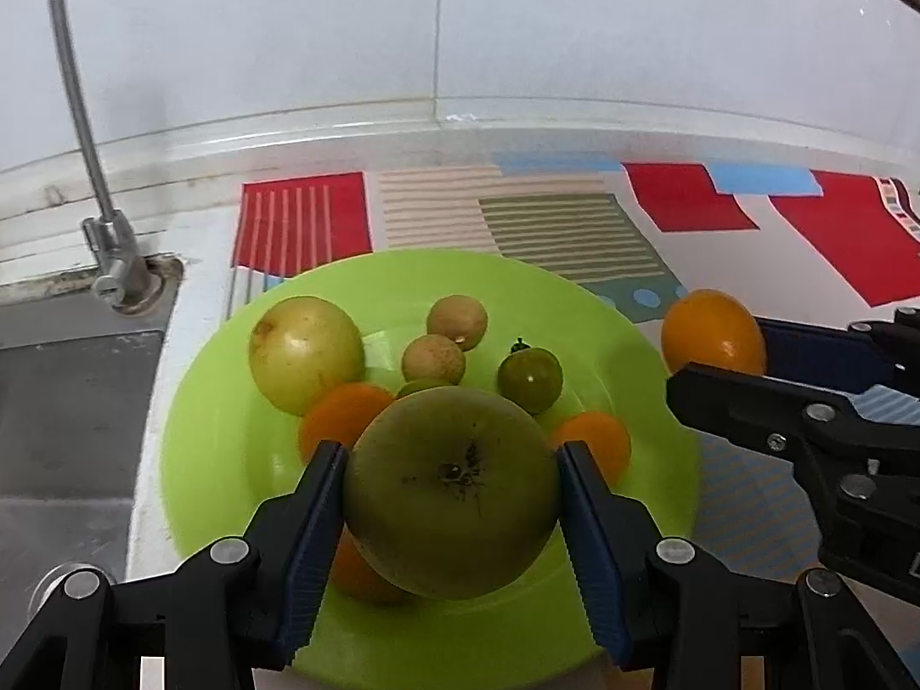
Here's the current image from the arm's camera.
- How far into the scene is the lime-green plate at (220,455), counting from the camera?
- 19.0cm
- How wide is the green apple at (452,493), for grasping purposes?
- 4.5cm
- How far does the green apple at (452,493) sit from the small green tomato at (530,377)?
- 12.3cm
- nearer the camera? the green apple at (452,493) or the yellow-green apple at (305,353)
- the green apple
